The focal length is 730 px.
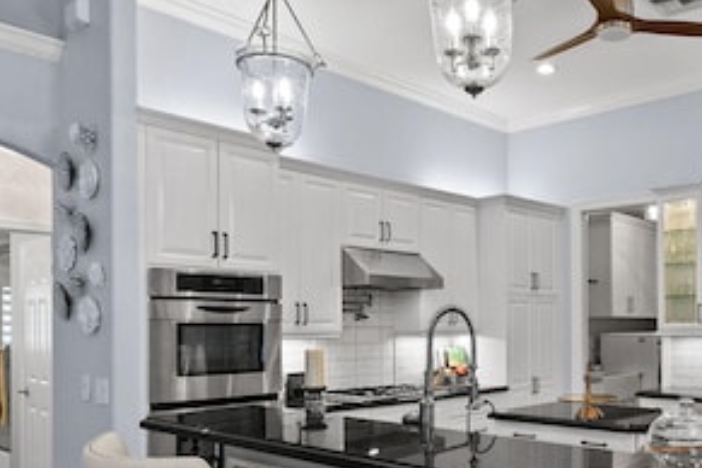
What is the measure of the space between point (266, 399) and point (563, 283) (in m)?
3.00

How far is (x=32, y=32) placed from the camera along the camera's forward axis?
4.30 meters

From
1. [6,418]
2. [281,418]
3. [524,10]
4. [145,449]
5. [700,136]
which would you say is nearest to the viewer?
[281,418]

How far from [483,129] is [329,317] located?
277 cm

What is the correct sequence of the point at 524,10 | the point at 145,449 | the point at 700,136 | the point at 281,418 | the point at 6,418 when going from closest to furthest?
the point at 281,418
the point at 145,449
the point at 524,10
the point at 700,136
the point at 6,418

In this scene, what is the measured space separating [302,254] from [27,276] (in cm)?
238

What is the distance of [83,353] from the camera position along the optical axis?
3995 millimetres

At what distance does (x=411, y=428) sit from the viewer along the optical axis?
2374 millimetres

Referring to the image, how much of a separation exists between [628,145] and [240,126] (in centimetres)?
314

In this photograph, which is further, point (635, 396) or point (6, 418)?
point (6, 418)

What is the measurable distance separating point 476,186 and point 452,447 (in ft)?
15.8

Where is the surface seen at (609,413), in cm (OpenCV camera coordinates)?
(144, 100, 380)

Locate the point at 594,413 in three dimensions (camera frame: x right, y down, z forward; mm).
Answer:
(1331, 981, 3729)

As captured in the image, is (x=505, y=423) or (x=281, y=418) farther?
(x=505, y=423)

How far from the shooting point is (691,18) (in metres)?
4.47

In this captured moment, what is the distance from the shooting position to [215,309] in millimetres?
4199

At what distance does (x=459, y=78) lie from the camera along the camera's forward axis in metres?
2.30

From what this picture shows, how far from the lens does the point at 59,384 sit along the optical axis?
13.8ft

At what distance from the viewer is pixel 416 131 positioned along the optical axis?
6157 millimetres

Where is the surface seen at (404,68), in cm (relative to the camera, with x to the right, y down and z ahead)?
(44, -123, 577)

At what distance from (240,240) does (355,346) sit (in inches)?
57.6

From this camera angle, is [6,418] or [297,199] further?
[6,418]

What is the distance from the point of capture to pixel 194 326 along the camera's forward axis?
408 cm
